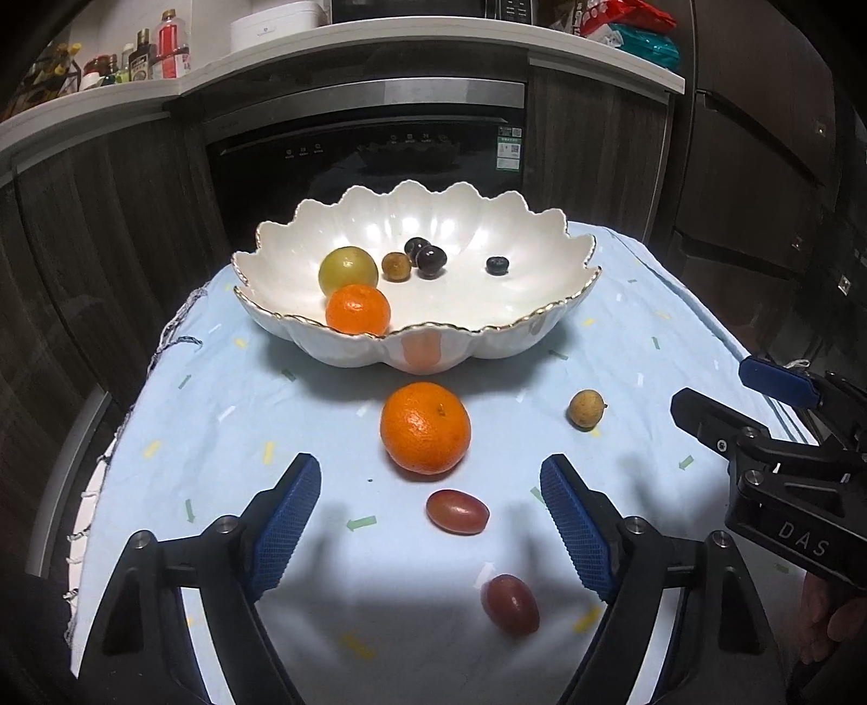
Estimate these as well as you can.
the larger orange at x=422, y=422 width, estimated ... 1.7 in
measured depth of the blue cloth at x=374, y=613 ... 4.4 in
the larger orange at x=422, y=422 vs the green fruit at x=344, y=265 nearer ... the larger orange
the scalloped bowl depth estimate ... 10.3 in
camera depth of the blueberry at x=432, y=258 ... 11.0 in
